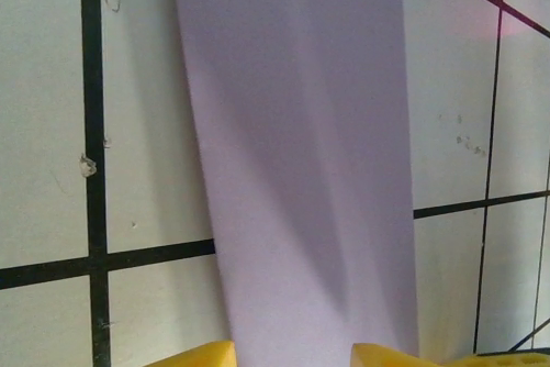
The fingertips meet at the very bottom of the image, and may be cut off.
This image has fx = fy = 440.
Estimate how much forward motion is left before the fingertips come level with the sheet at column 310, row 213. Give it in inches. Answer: 2.1 in ahead.
